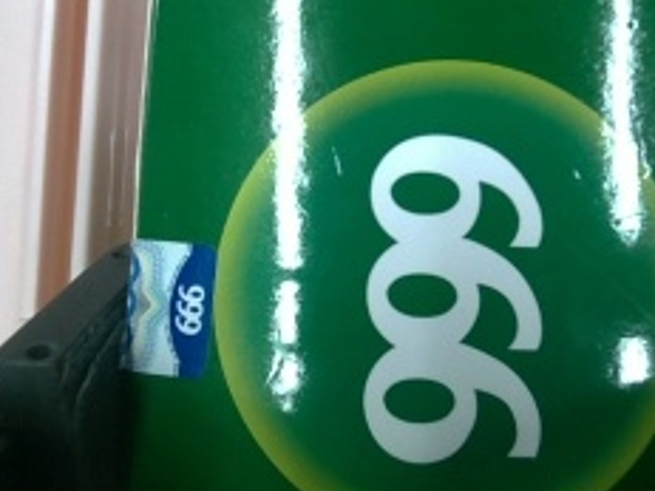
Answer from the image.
Q1. Depth of the spot at [137, 486] from the viewer in inches? Roughly is fine.
A1. 3

Q2. Need depth of the spot at [355, 410] from the camera. Measure in inches. Roughly is fine.
A2. 3

Q3. Range to the glossy green box seen at [440, 259] in inches? Roughly is fine.
A3. 3

